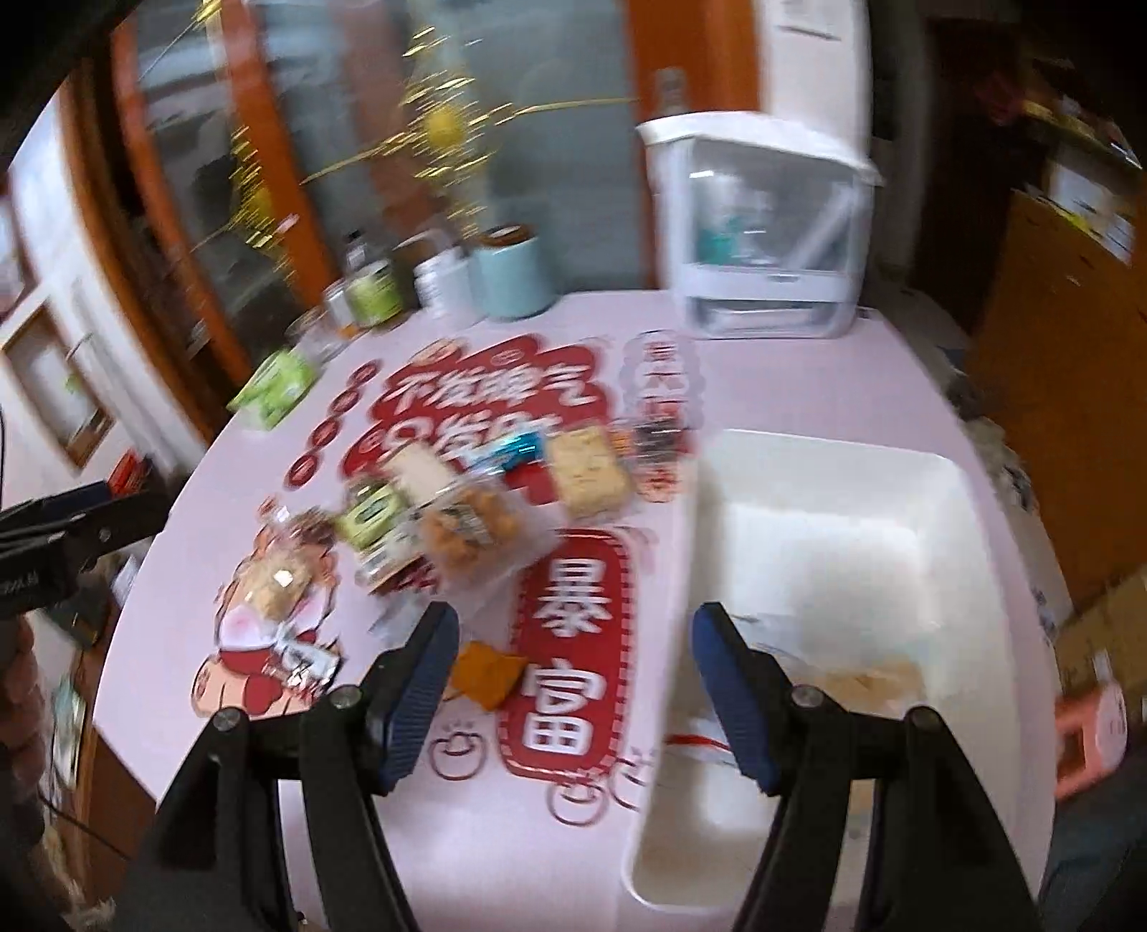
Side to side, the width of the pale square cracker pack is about 6.2 cm.
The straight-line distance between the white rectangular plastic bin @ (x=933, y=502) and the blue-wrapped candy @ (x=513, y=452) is 40.1 cm.
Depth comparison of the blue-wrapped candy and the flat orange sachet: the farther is the blue-wrapped candy.
